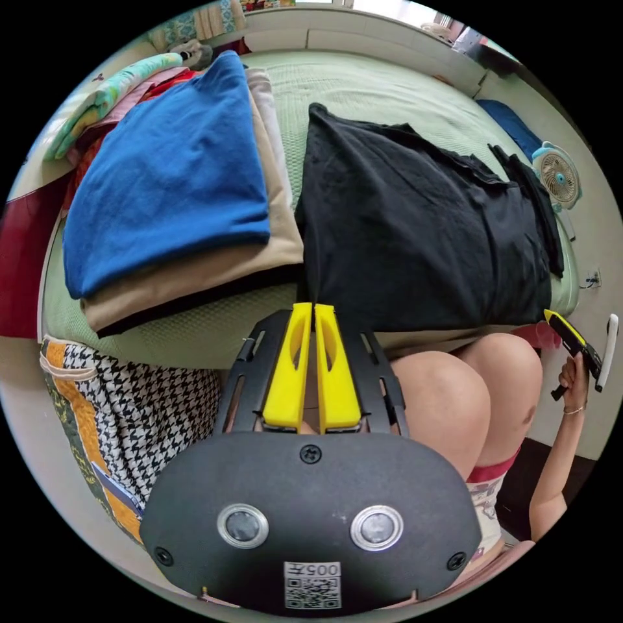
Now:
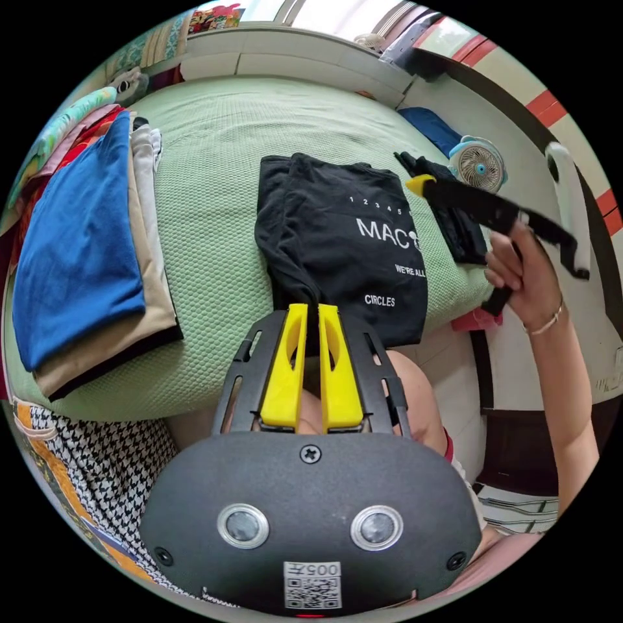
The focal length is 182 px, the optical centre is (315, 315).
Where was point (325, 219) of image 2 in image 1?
[445, 193]
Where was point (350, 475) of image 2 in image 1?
on the gripper
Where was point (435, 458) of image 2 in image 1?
on the gripper
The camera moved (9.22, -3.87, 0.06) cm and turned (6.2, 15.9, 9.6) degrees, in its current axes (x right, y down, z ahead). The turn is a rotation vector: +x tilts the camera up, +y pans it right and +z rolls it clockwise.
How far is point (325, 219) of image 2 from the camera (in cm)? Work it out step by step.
Match in image 1: (445, 193)
Lens distortion: too large to triangulate
Estimated depth ≈ 27.5 cm
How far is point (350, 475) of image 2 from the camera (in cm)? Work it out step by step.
Match in image 1: it moves with the camera, so can't triangulate
Estimated depth ≈ 4.1 cm
